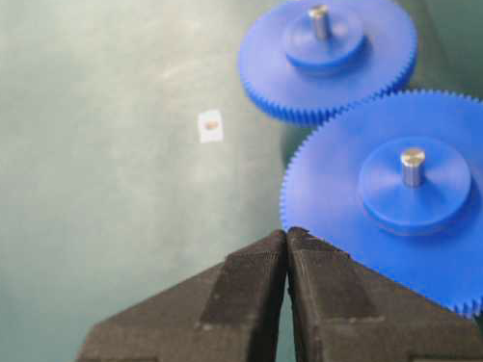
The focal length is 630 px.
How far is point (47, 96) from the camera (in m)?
0.52
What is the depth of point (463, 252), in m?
0.31
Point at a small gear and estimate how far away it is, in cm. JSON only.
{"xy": [322, 54], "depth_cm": 39.6}
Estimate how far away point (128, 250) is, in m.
0.42
